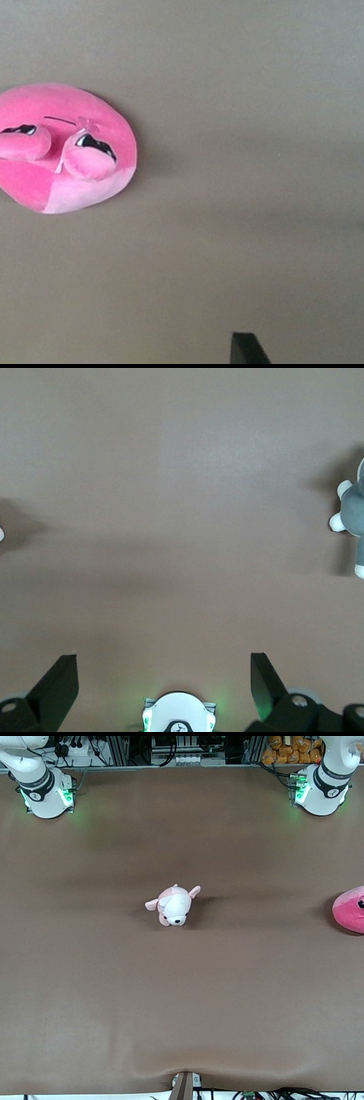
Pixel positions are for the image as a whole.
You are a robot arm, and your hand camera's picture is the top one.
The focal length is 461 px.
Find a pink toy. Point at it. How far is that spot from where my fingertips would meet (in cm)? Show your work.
Where the fingertips would meet: at (95, 361), depth ≈ 16.4 cm
Pink toy: at (52, 154), depth ≈ 45.1 cm
Forward = object depth - fingertip depth = 45.1 - 16.4 = 28.7 cm
Right of the fingertips ≈ -6.0 cm
Down from the fingertips ≈ -9.4 cm
Total distance = sqrt(forward^2 + right^2 + down^2) = sqrt(28.7^2 + (-6.0)^2 + (-9.4)^2) = 30.8 cm
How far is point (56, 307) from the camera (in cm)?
66.0
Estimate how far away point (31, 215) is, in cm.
62.5
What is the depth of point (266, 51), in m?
0.556
